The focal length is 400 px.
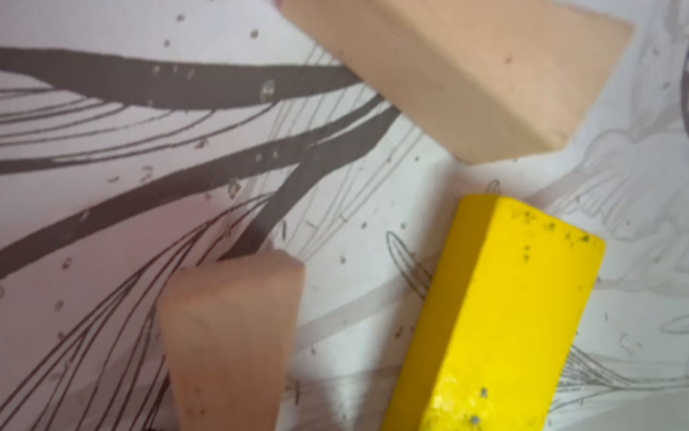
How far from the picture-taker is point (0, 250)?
2.96 inches

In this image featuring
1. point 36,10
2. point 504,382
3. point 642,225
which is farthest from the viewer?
point 642,225

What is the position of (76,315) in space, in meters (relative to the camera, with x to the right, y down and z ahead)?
(-0.061, 0.021, 0.081)

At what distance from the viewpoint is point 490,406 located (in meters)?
0.100

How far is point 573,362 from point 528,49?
84 millimetres

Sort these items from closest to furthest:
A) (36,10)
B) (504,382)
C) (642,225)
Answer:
(36,10)
(504,382)
(642,225)

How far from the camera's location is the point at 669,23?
0.436ft

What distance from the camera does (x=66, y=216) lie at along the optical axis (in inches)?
3.14

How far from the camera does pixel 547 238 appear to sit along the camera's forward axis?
4.04 inches

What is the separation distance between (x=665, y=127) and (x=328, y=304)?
0.345 feet

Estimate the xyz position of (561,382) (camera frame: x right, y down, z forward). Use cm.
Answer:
(5.7, 4.3, 12.4)

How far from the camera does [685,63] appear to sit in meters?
0.135

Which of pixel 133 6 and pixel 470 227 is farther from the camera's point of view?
pixel 470 227

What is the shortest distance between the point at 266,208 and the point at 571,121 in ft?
0.204

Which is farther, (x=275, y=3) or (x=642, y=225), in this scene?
(x=642, y=225)

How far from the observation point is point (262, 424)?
6.8 cm

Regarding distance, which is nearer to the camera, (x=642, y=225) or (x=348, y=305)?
(x=348, y=305)

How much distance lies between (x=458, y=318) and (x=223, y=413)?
0.182 ft

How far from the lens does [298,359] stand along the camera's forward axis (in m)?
0.099

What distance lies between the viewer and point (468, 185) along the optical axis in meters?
0.113

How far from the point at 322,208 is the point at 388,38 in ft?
0.125

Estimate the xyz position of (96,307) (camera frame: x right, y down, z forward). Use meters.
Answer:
(-0.057, 0.020, 0.082)

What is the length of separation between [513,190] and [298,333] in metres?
0.067
